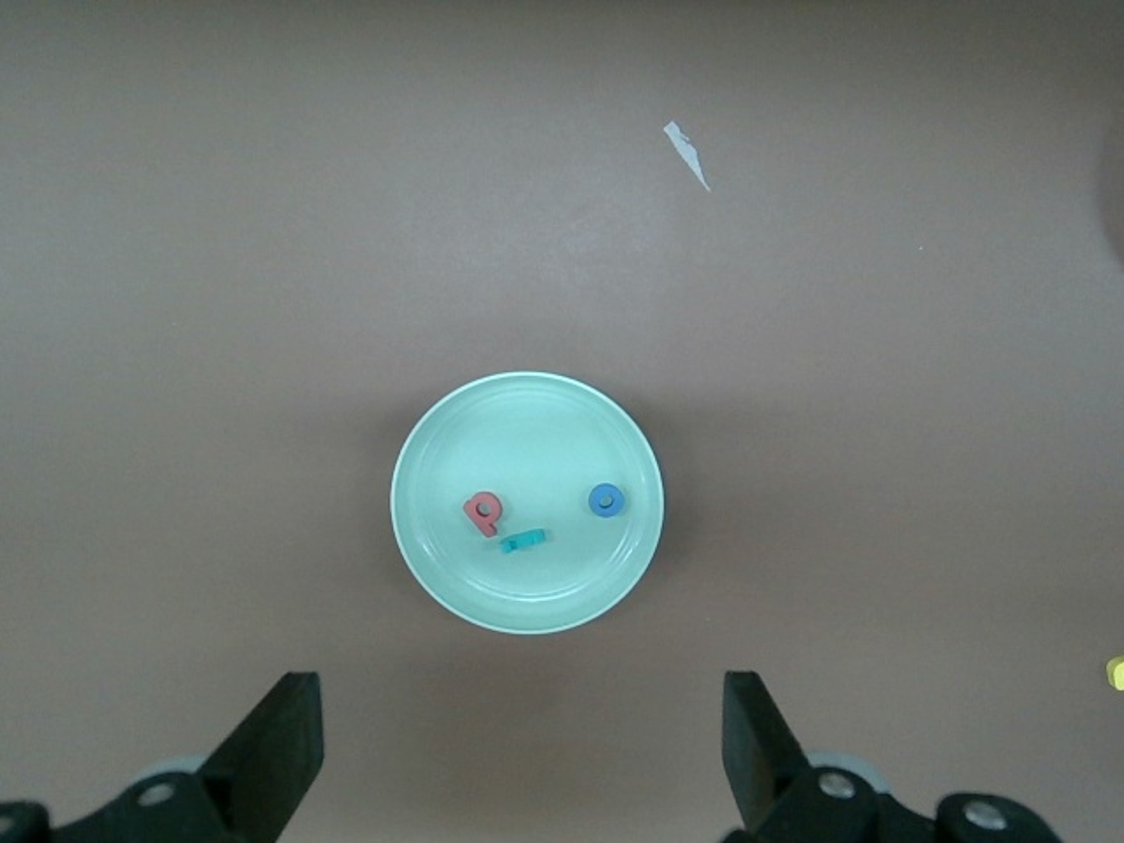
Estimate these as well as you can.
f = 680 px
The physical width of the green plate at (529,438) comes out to 197 mm.
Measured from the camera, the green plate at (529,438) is 507 mm away.
